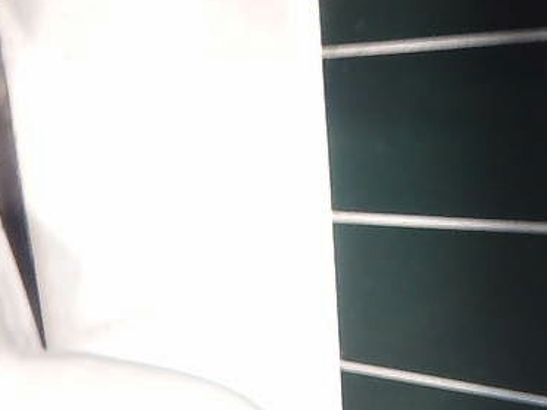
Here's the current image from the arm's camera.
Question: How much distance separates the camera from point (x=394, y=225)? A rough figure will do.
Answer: I'd say 299 mm.

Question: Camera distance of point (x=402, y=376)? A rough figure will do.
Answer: About 313 mm from the camera.

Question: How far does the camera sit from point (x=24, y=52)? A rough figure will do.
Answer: Close to 252 mm.

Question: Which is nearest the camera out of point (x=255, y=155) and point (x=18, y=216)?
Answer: Pretty sure it's point (x=18, y=216).

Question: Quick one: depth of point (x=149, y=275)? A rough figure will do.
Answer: The camera is 304 mm from point (x=149, y=275).

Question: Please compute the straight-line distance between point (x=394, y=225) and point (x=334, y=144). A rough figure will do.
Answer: Estimated: 47 mm.

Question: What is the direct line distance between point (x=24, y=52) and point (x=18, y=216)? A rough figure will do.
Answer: That's roughly 59 mm.

